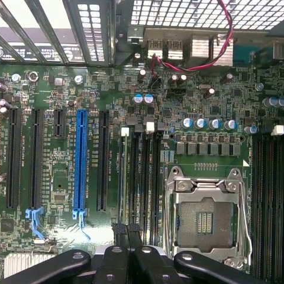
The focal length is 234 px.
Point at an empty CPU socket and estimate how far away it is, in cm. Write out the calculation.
Pixel: (208, 220)
Endpoints: (166, 212), (242, 215)
Size in pixels = sqrt((242 - 166)^2 + (215 - 212)^2) = 76 px
Physical size ≈ 7.1 cm
Depth = focal length * physical size / size in pixels = 234 * 7.1 / 76 = 21.9 cm
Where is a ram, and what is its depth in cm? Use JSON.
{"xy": [123, 177], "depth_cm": 21.5}
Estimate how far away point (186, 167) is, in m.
0.217
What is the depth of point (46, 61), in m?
0.212
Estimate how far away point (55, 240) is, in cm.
21.4
